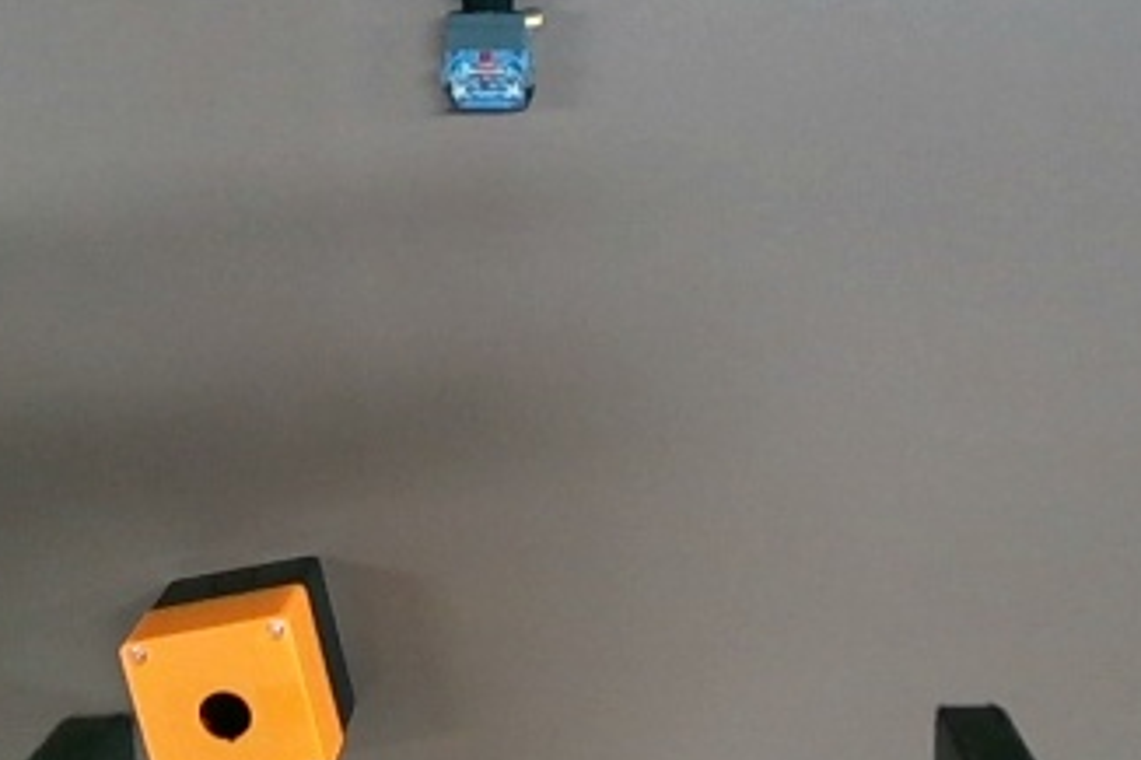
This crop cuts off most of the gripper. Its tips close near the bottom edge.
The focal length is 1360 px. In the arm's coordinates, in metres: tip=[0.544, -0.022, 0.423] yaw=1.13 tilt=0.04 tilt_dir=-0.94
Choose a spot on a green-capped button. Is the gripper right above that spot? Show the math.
Green-capped button: pixel (488, 22)
Spot straight below the gripper: (613, 226)
Gap right in the image ≈ -0.049 m
Gap up in the image ≈ 0.087 m
Image right, in the arm's axes = (cos(yaw), sin(yaw)) = (cos(1.13), sin(1.13)) = (0.427, 0.904)
Image up, in the arm's axes = (-sin(yaw), cos(yaw)) = (-0.904, 0.427)
Move = gap right · image right + gap up · image up = -0.049 · (0.427, 0.904) + 0.087 · (-0.904, 0.427) = (-0.100, -0.007) m
New position = tip + move = (0.544, -0.022) + (-0.100, -0.007) = (0.444, -0.029) m
Length of the move = √((-0.100)² + (-0.007)²) = 0.100 m
Lined up (within 0.02 m)? 0.100 ≥ 0.02, so no
